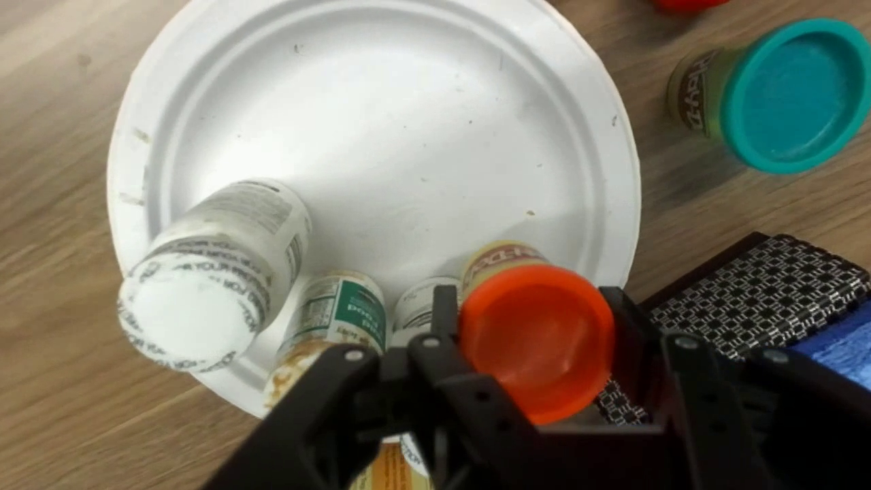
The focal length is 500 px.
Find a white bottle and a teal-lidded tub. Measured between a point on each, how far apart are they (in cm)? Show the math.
White bottle: at (218, 271), depth ≈ 14.2 cm
Teal-lidded tub: at (792, 95), depth ≈ 17.5 cm
Difference across the image ≈ 19.6 cm
Depth difference = 17.5 − 14.2 = 3.3 cm
Total distance = √(difference across the image² + depth difference²) = √(19.6² + 3.3²) = 19.9 cm
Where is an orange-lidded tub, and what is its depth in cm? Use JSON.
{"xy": [537, 346], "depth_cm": 15.0}
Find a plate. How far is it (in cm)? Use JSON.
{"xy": [380, 122], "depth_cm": 21.1}
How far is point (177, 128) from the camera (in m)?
0.19
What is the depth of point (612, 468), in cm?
8.7
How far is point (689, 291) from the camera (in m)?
0.24
